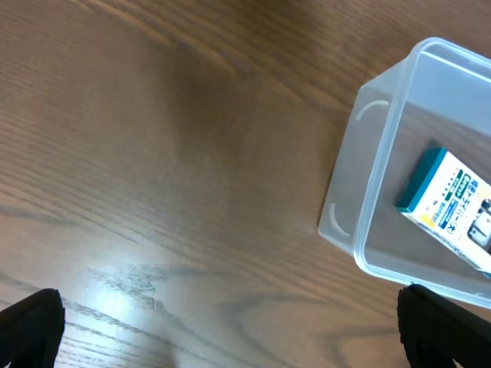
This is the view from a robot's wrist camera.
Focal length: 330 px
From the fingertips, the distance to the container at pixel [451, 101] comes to thirteen inches.
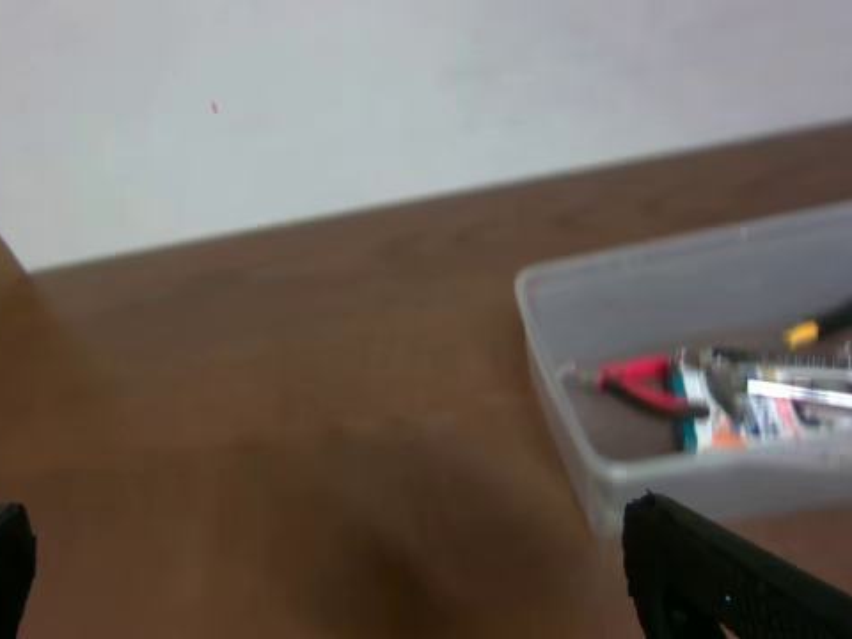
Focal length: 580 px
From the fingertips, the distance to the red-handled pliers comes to seventeen inches.
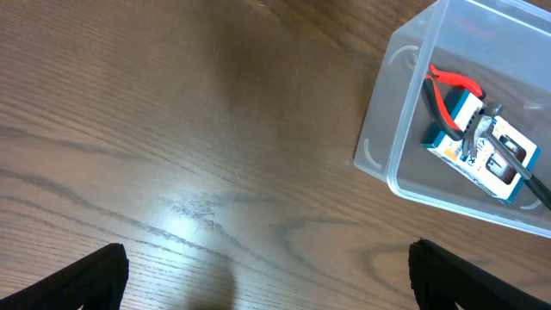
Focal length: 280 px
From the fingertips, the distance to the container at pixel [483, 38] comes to thirteen inches.
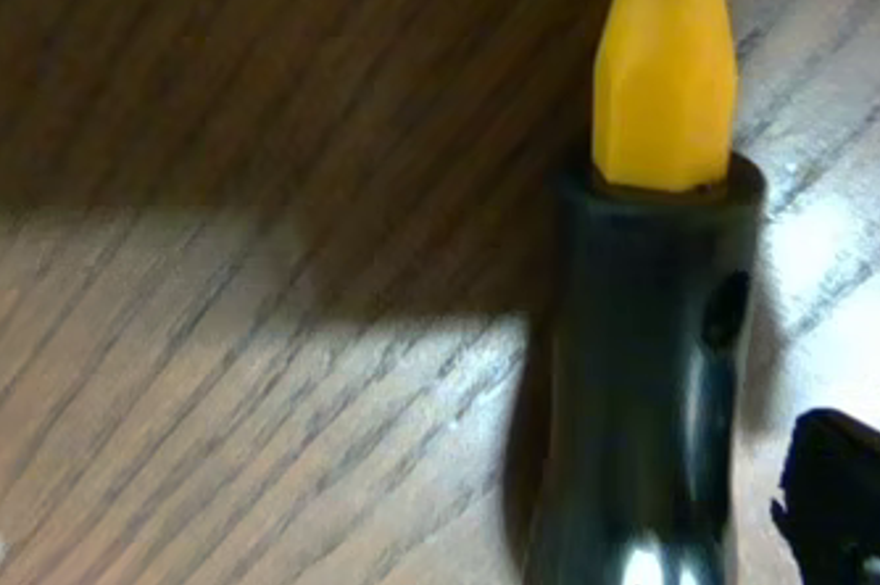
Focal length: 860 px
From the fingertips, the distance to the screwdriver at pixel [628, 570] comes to one inch.
